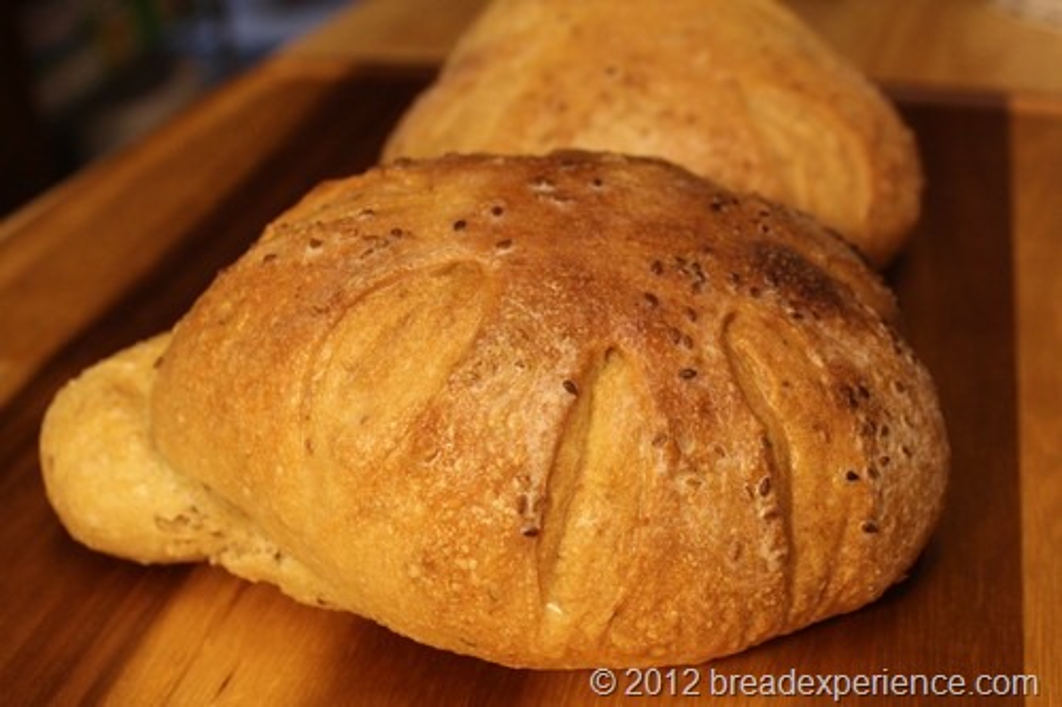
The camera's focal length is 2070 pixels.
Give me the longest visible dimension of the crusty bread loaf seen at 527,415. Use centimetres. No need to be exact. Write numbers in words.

twenty-three centimetres

